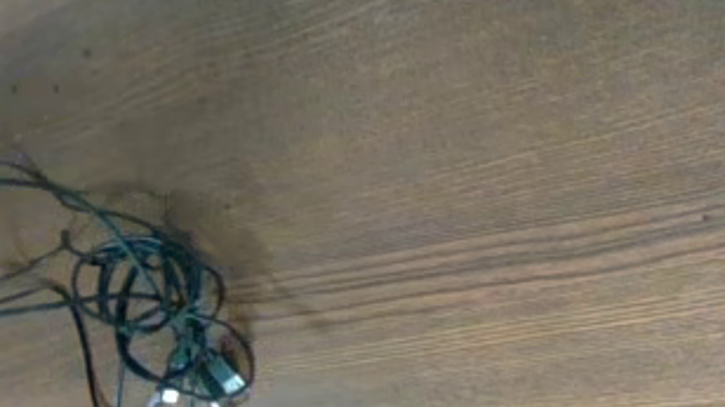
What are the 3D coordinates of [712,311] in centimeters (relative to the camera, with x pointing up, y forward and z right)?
(-5.2, 35.7, 16.9)

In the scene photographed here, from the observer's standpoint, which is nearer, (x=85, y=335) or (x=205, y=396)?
(x=205, y=396)

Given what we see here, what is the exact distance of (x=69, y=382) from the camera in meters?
0.570

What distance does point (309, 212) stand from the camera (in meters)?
0.474

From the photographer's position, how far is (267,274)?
48.7 centimetres

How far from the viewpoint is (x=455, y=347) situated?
0.422m

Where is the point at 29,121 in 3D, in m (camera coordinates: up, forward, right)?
(0.063, 0.603, -0.254)

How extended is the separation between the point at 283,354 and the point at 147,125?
0.189m

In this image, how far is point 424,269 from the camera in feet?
1.423

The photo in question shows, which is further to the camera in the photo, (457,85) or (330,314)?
(330,314)

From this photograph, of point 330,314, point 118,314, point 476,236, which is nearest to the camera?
point 476,236

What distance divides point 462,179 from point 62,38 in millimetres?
344

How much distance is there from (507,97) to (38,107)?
14.72 inches

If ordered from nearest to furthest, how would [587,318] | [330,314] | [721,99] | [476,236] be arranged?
[721,99] < [587,318] < [476,236] < [330,314]

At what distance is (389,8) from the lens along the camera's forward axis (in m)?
0.451

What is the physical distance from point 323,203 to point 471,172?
0.098 m

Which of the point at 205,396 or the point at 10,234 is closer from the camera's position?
the point at 205,396

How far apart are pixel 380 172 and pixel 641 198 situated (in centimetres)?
15.0

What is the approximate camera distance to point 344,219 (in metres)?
0.461

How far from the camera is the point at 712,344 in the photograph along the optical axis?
357 mm

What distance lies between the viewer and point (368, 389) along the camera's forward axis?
0.449 m

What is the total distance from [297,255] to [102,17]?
0.796 feet

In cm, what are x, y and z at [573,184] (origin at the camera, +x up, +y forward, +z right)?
(1.0, 39.3, 11.0)
